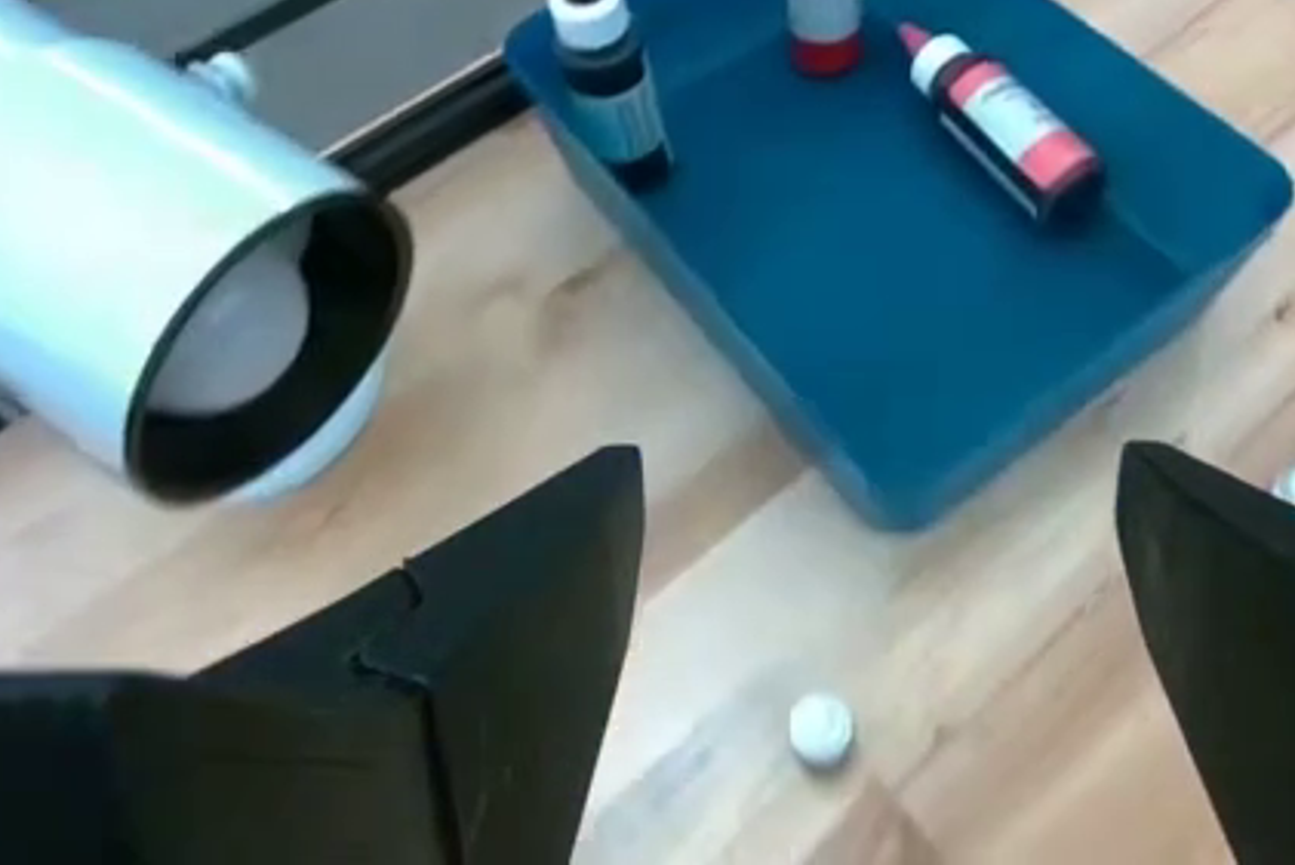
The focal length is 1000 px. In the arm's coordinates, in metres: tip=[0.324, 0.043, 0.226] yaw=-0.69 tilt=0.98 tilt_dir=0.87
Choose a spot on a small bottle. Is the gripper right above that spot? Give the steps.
Small bottle: at (601, 53)
Where the gripper would land: (830, 842)
Offset right in the image ≈ -0.083 m
Offset up in the image ≈ 0.251 m
Image right, in the arm's axes = (cos(yaw), sin(yaw)) = (cos(-0.69), sin(-0.69)) = (0.771, -0.637)
Image up, in the arm's axes = (-sin(yaw), cos(yaw)) = (0.637, 0.771)
Move = offset right × image right + offset up × image up = -0.083 × (0.771, -0.637) + 0.251 × (0.637, 0.771) = (0.096, 0.246) m
New position = tip + move = (0.324, 0.043) + (0.096, 0.246) = (0.420, 0.289) m
Length of the move = √(0.096² + 0.246²) = 0.264 m
Lined up (within 0.02 m)? 0.264 ≥ 0.02, so no
